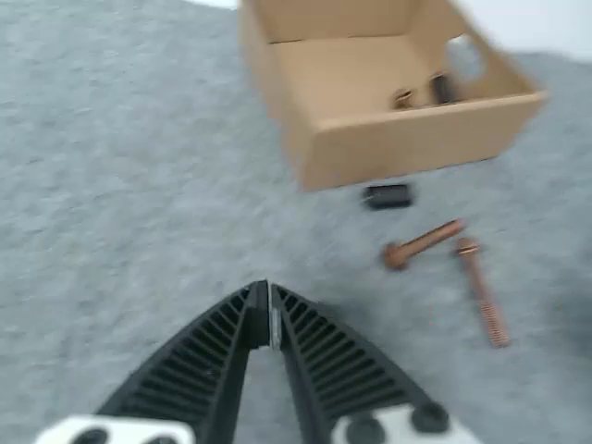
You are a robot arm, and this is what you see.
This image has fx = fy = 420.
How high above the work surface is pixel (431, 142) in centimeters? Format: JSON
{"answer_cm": 3.5}
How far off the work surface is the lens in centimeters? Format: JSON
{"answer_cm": 24.3}
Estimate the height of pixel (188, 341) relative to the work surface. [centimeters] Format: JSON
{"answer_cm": 14.1}
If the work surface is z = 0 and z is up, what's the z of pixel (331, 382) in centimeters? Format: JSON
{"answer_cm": 15.3}
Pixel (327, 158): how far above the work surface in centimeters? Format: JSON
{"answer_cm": 3.5}
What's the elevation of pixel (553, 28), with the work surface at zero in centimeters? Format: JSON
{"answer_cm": 2.7}
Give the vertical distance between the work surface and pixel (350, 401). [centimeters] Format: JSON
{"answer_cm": 15.7}
